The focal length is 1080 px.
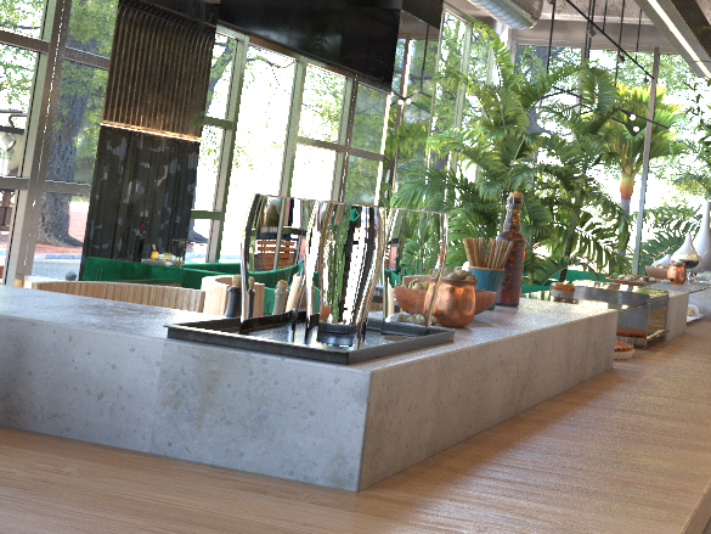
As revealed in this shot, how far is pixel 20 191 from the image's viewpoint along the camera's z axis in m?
6.78

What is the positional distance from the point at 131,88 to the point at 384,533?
232 inches

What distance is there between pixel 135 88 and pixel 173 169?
0.68 metres

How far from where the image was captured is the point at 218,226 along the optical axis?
864cm

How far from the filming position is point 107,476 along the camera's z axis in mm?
1427

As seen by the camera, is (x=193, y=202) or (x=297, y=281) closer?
(x=297, y=281)

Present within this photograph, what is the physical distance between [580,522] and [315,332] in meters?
0.43

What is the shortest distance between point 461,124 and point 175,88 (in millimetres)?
6341

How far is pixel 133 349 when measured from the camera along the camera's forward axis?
1571mm

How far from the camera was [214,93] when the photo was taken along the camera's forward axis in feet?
27.6

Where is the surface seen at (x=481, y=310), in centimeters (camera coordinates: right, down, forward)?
(25, 9, 220)

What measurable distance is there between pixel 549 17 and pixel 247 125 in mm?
5717

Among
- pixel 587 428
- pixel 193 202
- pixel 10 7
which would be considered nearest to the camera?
pixel 587 428

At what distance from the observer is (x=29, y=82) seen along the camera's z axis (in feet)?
22.0

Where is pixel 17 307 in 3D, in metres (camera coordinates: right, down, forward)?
(-0.50, 0.05, 1.76)

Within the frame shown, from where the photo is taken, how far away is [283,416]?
147 centimetres

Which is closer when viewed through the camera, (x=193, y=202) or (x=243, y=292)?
(x=243, y=292)

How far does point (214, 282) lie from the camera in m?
3.50

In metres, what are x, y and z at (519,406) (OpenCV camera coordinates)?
(0.31, 0.26, 2.06)

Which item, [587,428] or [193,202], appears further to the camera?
[193,202]

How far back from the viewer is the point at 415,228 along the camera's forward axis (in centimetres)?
171

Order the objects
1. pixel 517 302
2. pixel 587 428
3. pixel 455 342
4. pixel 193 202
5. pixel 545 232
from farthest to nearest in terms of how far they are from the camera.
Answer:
pixel 545 232 → pixel 193 202 → pixel 517 302 → pixel 587 428 → pixel 455 342

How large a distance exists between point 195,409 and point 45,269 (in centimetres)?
549
